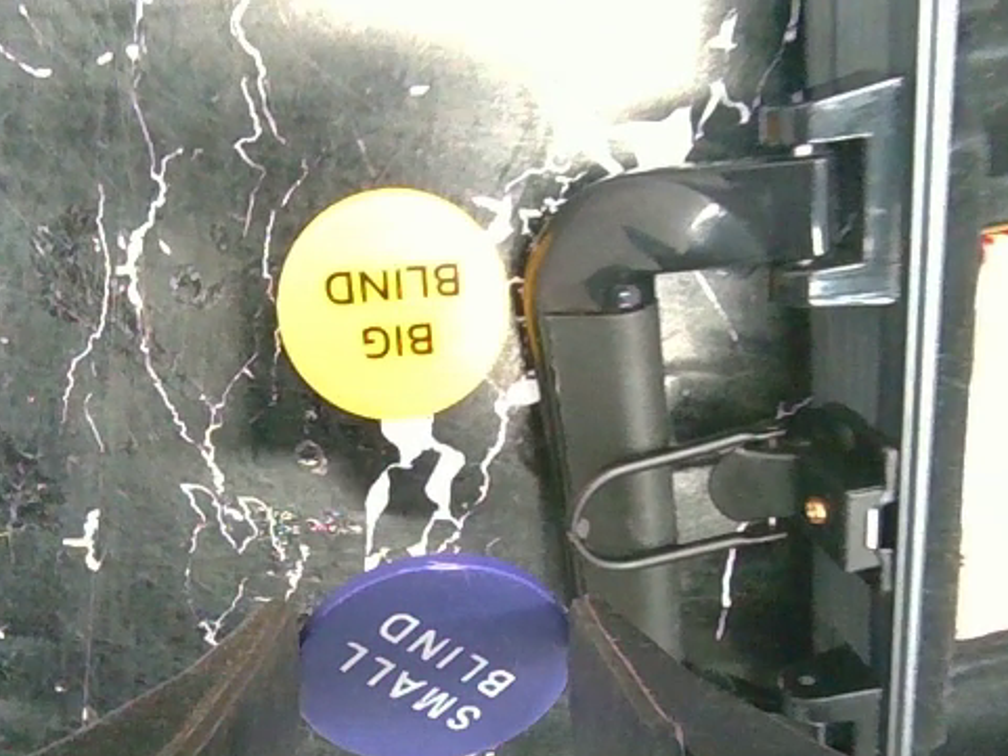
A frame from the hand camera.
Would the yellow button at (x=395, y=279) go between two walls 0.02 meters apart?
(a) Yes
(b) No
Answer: (b)
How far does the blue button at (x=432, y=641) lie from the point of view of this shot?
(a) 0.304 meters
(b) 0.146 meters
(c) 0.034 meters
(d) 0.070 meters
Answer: (b)
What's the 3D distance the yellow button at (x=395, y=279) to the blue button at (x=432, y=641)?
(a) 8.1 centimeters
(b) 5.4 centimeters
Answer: (a)
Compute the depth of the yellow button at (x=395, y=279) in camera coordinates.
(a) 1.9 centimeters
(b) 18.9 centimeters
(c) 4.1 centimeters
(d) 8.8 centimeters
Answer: (b)
